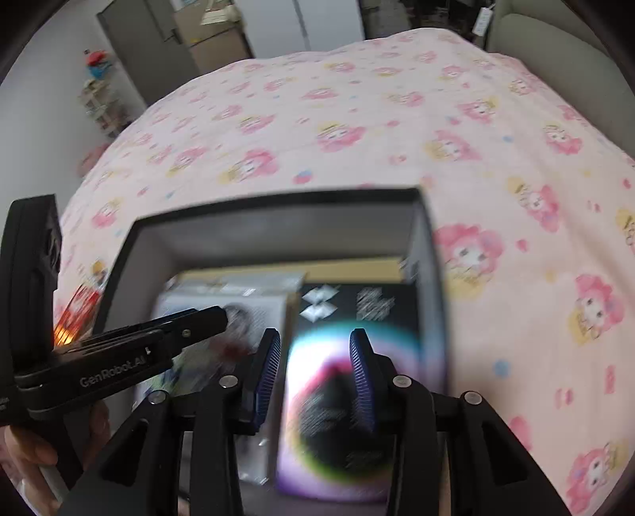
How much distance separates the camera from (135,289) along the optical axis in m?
0.227

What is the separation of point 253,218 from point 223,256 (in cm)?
8.4

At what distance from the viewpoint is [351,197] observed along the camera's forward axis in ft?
0.596

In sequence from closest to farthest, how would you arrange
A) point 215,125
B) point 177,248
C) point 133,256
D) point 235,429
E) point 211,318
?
point 235,429, point 211,318, point 133,256, point 177,248, point 215,125

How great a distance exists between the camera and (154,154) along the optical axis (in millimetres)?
521

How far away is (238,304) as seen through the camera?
22.4cm

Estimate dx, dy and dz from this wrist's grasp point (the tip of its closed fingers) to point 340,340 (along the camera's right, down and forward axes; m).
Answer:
(0.019, 0.017, 0.058)

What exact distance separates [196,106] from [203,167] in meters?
0.468

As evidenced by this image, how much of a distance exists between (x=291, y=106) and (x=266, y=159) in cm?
20.4

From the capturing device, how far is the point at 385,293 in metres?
0.198

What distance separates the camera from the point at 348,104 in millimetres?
421

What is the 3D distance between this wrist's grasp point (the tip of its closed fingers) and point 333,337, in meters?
0.064

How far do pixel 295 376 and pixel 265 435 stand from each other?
5.7 cm

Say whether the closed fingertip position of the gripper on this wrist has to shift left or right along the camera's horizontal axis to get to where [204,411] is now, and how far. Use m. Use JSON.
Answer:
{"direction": "left", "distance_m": 0.035}

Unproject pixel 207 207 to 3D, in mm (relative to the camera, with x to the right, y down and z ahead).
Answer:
(-99, -60, 208)

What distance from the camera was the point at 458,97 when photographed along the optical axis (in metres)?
0.357

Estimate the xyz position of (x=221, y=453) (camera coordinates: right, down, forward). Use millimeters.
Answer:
(-24, 47, 47)

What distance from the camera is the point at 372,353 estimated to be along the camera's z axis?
0.098 metres

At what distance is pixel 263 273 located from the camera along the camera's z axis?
0.832ft

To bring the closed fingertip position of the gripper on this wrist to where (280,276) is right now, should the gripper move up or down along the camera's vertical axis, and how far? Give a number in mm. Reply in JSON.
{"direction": "up", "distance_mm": 32}

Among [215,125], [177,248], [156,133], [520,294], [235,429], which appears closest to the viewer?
[235,429]

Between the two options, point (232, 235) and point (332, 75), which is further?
point (332, 75)

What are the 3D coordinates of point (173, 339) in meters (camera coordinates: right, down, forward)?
(-0.079, 0.038, 0.119)

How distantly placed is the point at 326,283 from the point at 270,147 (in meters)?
0.306

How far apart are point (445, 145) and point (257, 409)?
41.1cm

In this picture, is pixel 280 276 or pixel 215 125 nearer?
pixel 280 276

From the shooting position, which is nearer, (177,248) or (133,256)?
(133,256)
